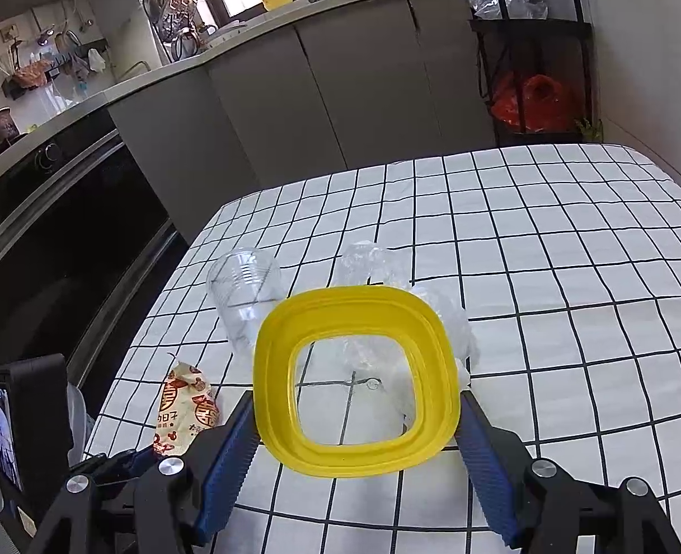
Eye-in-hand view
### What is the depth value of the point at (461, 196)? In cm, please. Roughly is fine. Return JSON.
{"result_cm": 35}

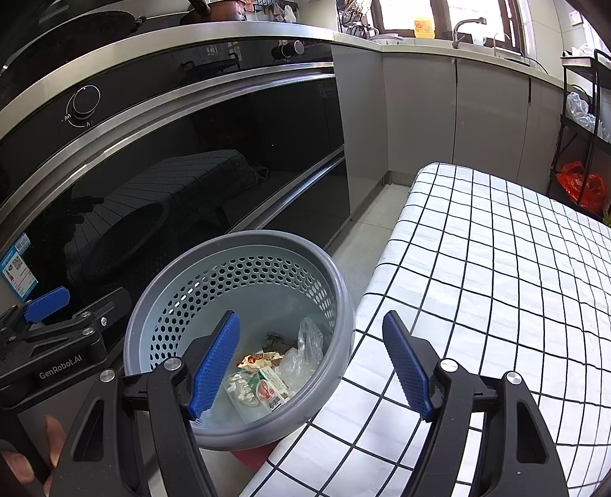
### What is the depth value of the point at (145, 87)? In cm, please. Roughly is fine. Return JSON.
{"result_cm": 24}

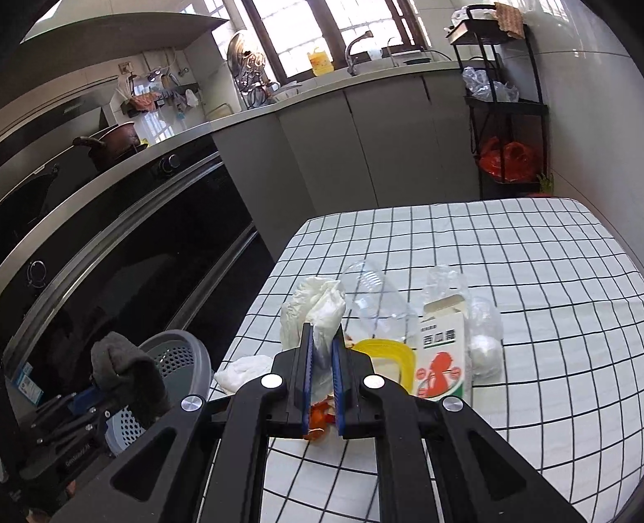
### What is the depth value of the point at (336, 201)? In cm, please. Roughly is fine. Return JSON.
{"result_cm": 133}

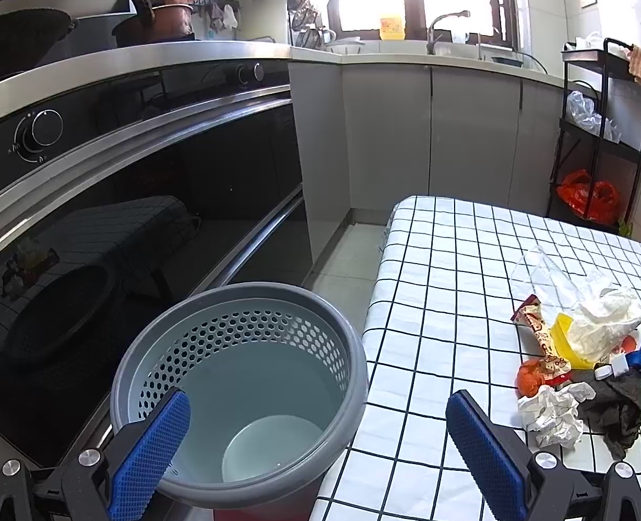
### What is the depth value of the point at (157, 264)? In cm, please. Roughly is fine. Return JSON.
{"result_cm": 44}

